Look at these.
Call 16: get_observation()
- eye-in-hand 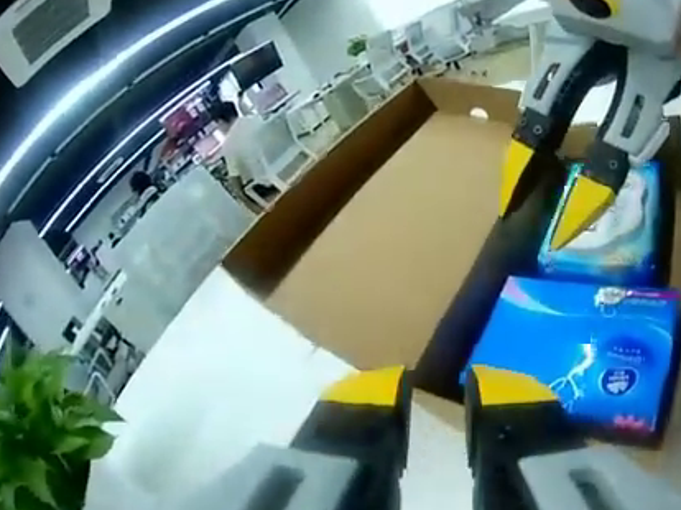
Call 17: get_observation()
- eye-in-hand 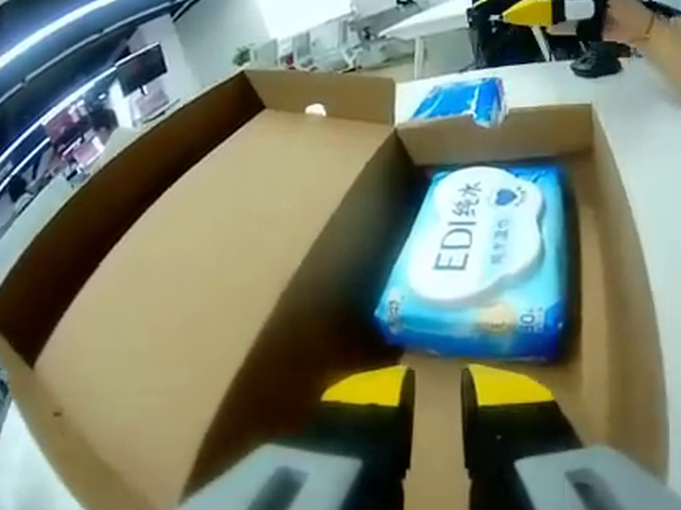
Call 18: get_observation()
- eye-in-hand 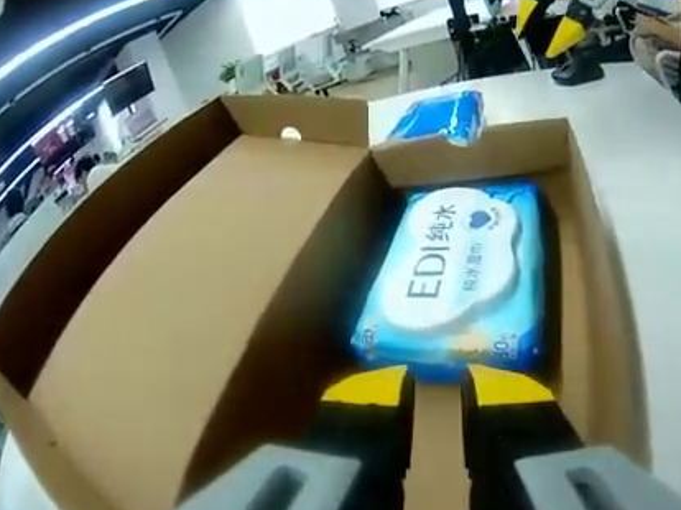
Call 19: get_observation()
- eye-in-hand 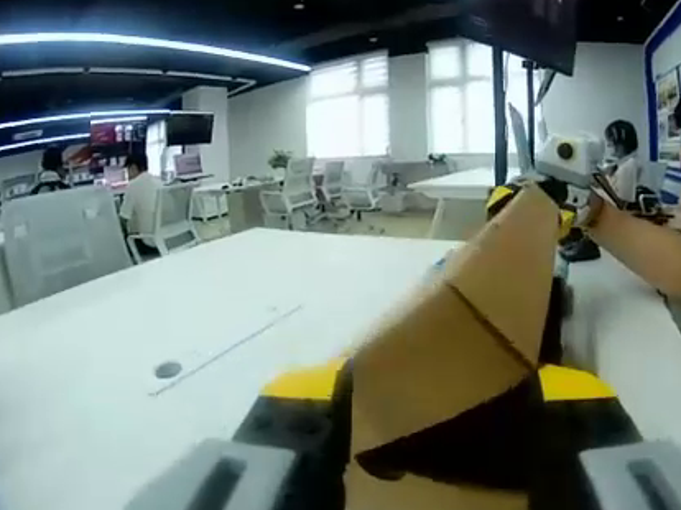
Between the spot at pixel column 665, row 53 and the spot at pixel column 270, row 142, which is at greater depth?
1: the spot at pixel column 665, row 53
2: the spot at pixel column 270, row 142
2
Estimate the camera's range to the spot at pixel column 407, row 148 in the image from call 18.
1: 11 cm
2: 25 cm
2
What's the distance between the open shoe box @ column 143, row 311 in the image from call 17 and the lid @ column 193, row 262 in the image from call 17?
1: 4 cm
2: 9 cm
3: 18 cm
1
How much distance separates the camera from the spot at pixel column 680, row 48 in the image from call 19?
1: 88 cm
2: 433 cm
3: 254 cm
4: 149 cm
4
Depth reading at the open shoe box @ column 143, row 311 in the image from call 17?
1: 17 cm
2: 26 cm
1
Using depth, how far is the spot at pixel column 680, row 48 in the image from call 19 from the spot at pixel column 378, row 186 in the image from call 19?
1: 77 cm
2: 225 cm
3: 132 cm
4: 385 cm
4
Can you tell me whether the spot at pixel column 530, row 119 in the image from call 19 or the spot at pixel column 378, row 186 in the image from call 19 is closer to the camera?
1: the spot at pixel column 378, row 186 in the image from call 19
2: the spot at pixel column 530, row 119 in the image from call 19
2
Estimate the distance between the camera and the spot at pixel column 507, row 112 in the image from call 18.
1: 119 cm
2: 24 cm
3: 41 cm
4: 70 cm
3
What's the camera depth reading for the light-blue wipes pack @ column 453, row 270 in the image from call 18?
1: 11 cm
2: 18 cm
2
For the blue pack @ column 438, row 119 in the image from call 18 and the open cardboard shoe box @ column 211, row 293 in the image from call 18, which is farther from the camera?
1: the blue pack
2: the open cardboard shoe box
1
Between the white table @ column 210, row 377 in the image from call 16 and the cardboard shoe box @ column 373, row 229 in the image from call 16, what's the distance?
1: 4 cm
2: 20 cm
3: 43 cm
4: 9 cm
3
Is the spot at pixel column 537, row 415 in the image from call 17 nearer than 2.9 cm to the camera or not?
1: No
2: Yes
1
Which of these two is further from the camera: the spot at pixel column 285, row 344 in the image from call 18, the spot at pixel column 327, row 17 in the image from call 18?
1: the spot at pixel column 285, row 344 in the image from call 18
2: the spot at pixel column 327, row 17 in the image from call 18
2
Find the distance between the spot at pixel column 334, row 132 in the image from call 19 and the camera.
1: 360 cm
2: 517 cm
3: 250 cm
2
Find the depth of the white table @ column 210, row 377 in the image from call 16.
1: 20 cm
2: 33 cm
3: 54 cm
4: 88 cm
3
